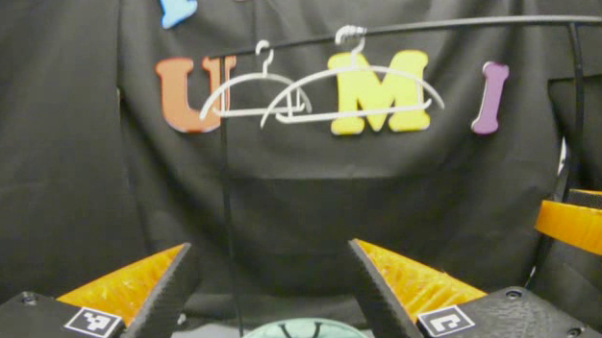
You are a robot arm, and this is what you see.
### How far does the camera sit from the rail at <430, 26>? Measure in cm. No need to be exact. Write numbers in words.
Forty-three centimetres

### How much distance lies between the point at <70, 83> and the point at <378, 133>, point to point? Measure in cm. No need to be exact. Write numbers in words.
One hundred four centimetres

### I need to know: is the point at <378, 133> nearer the camera than the point at <170, 228> is? Answer yes or no.
Yes

### delta depth the point at <293, 265> vs the point at <234, 38>? Measure in cm. No need to be exact. Write numbers in words.
Twenty centimetres

